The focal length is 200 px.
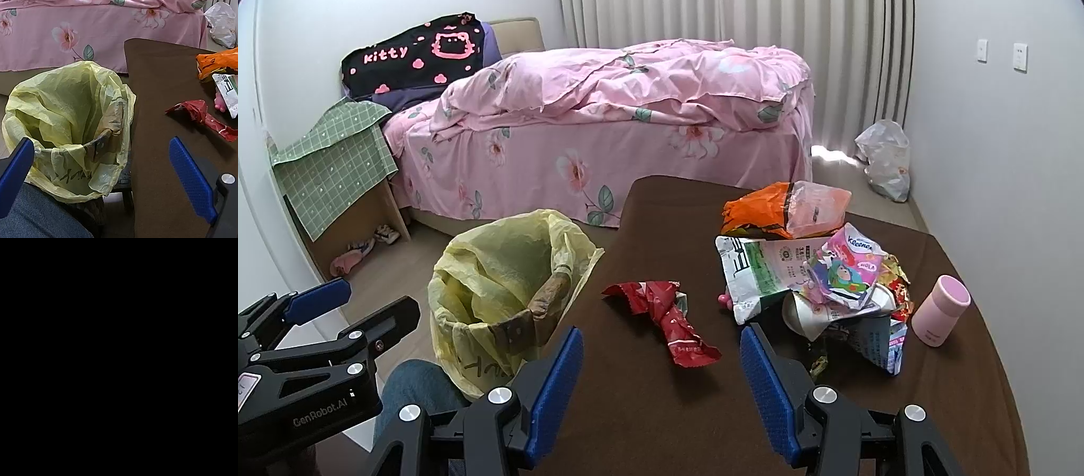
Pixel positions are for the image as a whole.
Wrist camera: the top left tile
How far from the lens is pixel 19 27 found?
660 mm

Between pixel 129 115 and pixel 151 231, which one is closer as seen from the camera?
pixel 151 231

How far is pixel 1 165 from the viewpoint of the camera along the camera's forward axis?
0.273 feet

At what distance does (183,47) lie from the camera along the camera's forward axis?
513 millimetres

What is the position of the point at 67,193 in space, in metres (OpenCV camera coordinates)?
(-0.079, 0.120, 0.291)

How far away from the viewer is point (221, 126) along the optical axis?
0.274m

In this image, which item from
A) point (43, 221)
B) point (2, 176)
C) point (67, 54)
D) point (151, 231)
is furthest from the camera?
point (67, 54)

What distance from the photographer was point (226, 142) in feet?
0.937

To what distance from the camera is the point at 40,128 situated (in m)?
0.340

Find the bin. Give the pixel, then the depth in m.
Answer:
(71,128), 0.394 m

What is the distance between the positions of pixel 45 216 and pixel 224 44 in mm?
2006

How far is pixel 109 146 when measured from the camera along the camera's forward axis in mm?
314

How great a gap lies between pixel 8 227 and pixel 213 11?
7.067 ft

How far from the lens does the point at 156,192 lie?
0.741ft

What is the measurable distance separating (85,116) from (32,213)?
0.236 m

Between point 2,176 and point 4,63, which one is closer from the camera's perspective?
point 2,176

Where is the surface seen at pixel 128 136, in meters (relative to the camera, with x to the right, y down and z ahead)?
(0.017, 0.030, 0.333)

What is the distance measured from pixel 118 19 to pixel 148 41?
15.2cm
